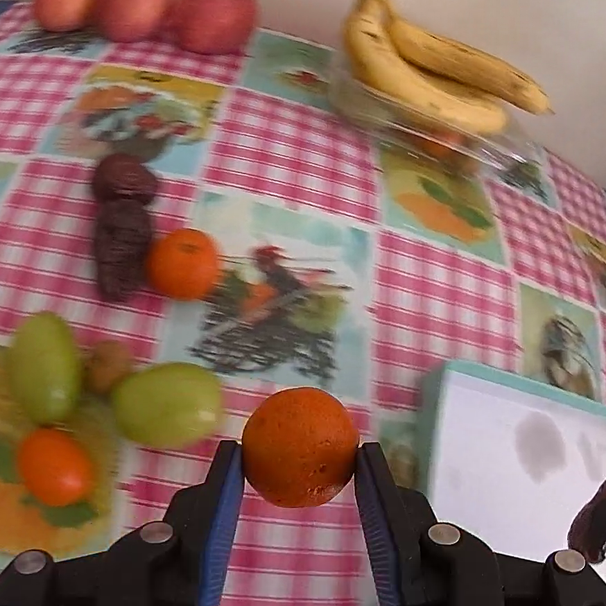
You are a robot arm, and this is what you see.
| the tangerine at x=300, y=439 z-depth | 113 mm. |
| width of the tangerine at x=300, y=439 | 32 mm. |
